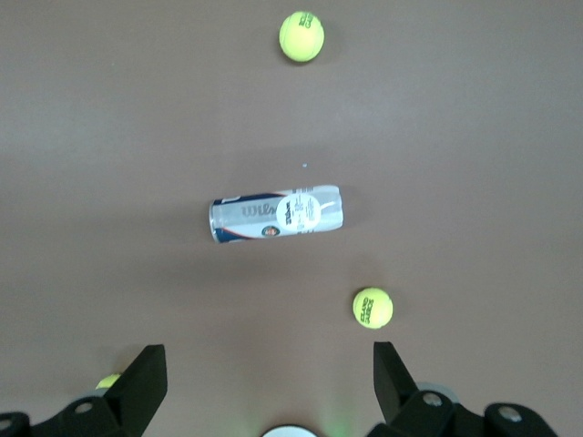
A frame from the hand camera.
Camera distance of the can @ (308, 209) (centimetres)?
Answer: 55.2 cm
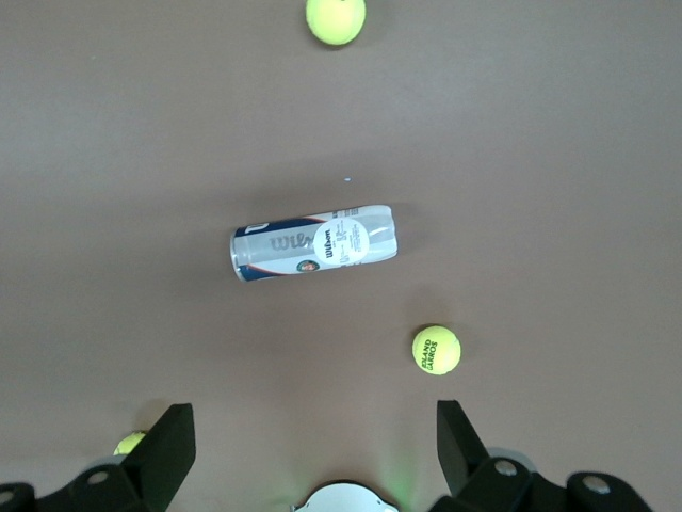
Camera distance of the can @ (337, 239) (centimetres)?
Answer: 51.8 cm
